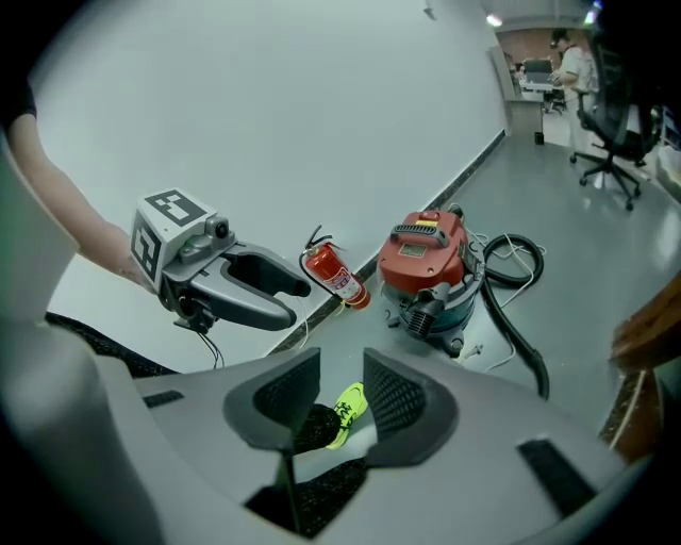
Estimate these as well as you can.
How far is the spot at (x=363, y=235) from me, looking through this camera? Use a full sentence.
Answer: From the viewpoint of this photo, the spot at (x=363, y=235) is 809 mm away.
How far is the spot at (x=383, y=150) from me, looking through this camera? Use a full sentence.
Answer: From the viewpoint of this photo, the spot at (x=383, y=150) is 633 mm away.
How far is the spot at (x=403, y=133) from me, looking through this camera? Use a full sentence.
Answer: From the viewpoint of this photo, the spot at (x=403, y=133) is 623 mm away.
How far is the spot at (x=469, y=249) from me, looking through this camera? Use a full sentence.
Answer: From the viewpoint of this photo, the spot at (x=469, y=249) is 334 mm away.
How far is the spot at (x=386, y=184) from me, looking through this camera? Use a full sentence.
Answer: From the viewpoint of this photo, the spot at (x=386, y=184) is 727 mm away.
